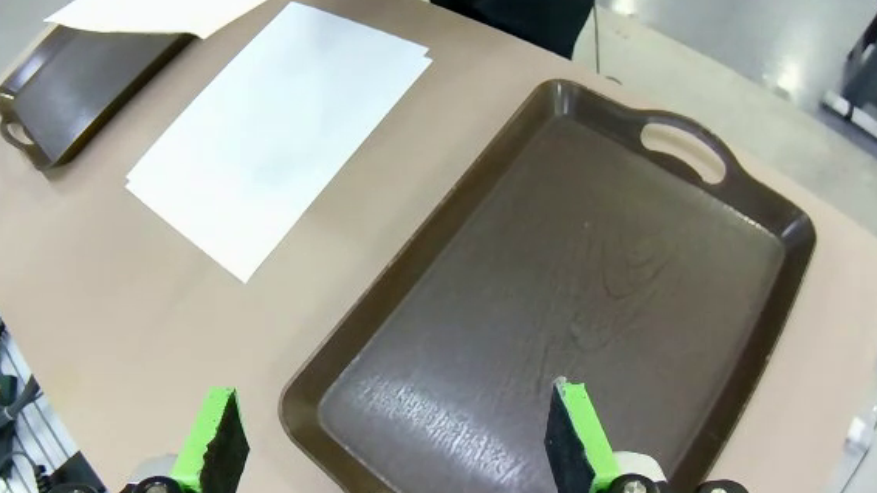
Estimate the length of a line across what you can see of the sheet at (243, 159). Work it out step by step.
Real span ≈ 31.3 cm
Opposite edges: (182, 233), (358, 24)
Span in the image = √((358 - 182)² + (233 - 24)²) = 273 px
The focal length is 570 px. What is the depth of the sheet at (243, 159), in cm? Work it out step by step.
Distance = focal length · real span / span in the image = 570 · 31.3 / 273 = 65.4 cm
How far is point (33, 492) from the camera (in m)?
0.565
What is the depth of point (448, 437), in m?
0.398
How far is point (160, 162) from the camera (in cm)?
64.9
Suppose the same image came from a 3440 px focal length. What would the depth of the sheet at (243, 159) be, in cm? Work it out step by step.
Distance = focal length · real span / span in the image = 3440 · 31.3 / 273 = 394.4 cm
